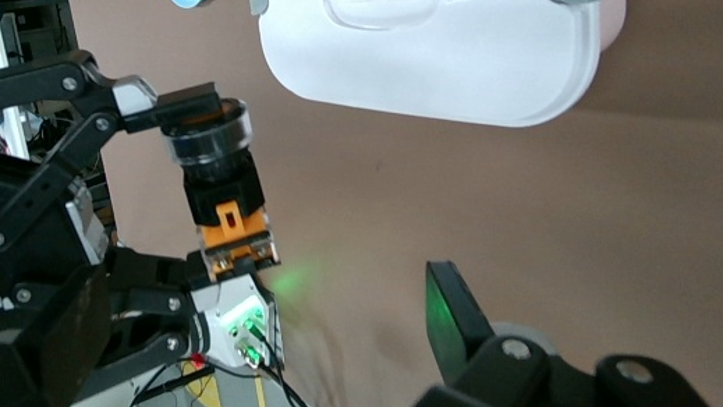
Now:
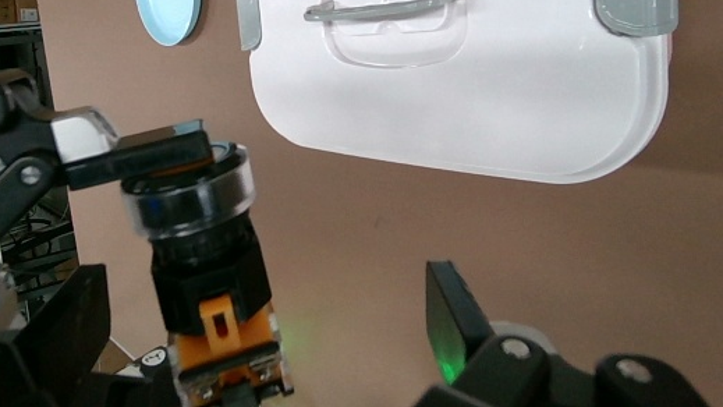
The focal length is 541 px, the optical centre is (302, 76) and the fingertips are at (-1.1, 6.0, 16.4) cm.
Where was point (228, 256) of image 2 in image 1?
[234, 175]
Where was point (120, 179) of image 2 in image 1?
[160, 125]
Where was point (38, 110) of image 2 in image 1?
[102, 80]
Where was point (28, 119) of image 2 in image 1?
[97, 87]
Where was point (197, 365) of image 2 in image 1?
[216, 245]
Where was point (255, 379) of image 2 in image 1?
[255, 255]
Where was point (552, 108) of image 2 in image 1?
[508, 63]
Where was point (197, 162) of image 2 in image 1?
[212, 113]
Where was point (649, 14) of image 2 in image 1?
out of view
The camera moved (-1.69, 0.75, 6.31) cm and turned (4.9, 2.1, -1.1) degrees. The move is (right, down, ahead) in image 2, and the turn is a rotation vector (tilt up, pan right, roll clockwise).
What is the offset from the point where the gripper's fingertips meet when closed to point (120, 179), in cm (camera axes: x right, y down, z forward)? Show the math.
In image 1: (160, 125)
Lens distortion: small, but the point shifts too little to triangulate reliably
Estimated depth ≈ 20.6 cm
Right of the camera = (x - centre x) × depth / focal length = (120 - 302) × 20.6 / 541 = -6.9 cm
Down from the camera = (y - centre y) × depth / focal length = (179 - 76) × 20.6 / 541 = 3.9 cm
Offset = (right, down, depth) - fingertips = (-6.9, 3.9, 20.6) - (-1.1, 6.0, 16.4) = (-5.8, -2.1, 4.2) cm
Would the fingertips close on that exact spot? no
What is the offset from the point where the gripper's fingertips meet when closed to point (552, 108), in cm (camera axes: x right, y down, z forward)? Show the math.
In image 1: (508, 63)
Lens distortion: small
Without the rotation = (508, 63) rotated by (-4.9, -2.1, 1.1) degrees = (486, 113)
Shift in x = 486 - 552 = -66 px
Pixels from centre = 486 - 302 = 184 px
Depth = (focal length × move right - pixels from centre × move ahead) / shift = (541 × (-1.69) - 184 × 6.31) / (-66) = (-914.29 - 1161.04) / (-66) = -2075.33 / (-66) = 31.4 cm
Right of the camera = (x - centre x) × depth / focal length = (552 - 302) × 31.4 / 541 = 14.5 cm
Down from the camera = (y - centre y) × depth / focal length = (108 - 76) × 31.4 / 541 = 1.9 cm
Offset = (right, down, depth) - fingertips = (14.5, 1.9, 31.4) - (-1.1, 6.0, 16.4) = (15.6, -4.1, 15.0) cm
Would the fingertips close on that exact spot? no
